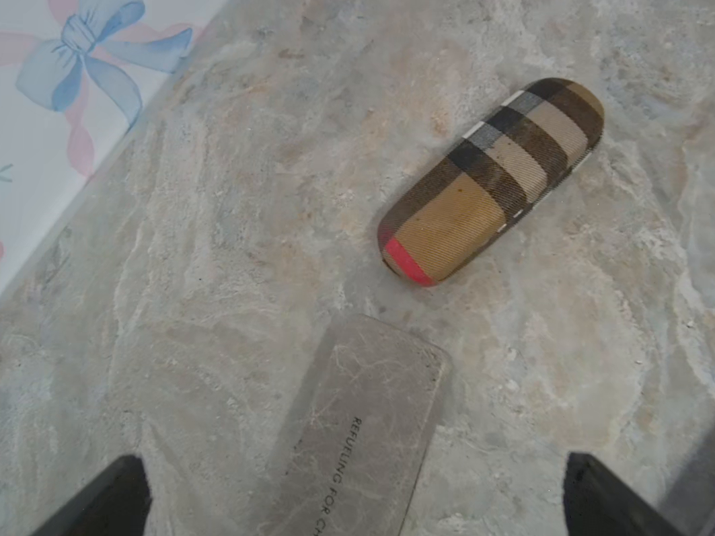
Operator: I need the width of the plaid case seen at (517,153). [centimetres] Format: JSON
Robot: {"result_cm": 5.9}
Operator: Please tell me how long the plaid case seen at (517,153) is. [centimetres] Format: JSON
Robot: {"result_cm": 16.0}
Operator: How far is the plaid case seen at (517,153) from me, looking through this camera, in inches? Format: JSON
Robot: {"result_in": 10.7}
